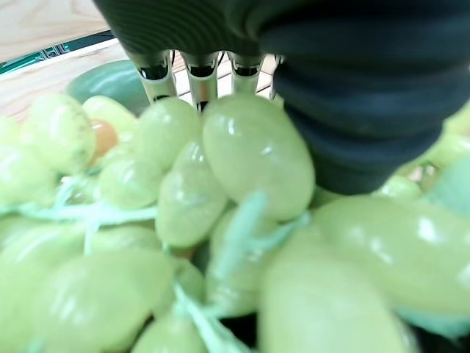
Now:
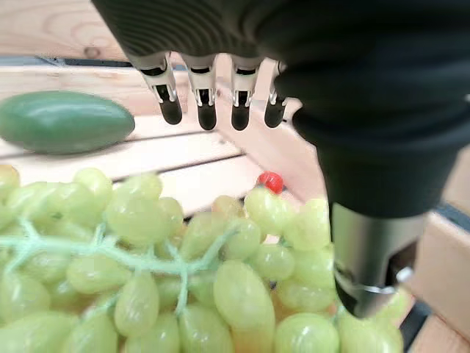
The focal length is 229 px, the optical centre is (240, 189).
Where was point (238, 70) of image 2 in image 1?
on the gripper
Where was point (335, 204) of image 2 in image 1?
on the gripper
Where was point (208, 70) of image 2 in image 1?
on the gripper
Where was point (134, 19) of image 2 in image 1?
on the gripper
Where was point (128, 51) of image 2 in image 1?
on the gripper
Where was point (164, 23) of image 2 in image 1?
on the gripper
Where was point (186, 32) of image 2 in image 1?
on the gripper
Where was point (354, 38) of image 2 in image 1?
on the gripper
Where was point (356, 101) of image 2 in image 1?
on the gripper
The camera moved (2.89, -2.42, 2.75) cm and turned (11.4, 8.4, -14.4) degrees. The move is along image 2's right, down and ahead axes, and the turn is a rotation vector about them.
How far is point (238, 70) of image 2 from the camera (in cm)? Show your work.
In image 1: it moves with the camera, so can't triangulate
Depth: about 12.6 cm
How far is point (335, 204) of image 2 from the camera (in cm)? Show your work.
In image 1: it moves with the camera, so can't triangulate
Depth: about 6.5 cm
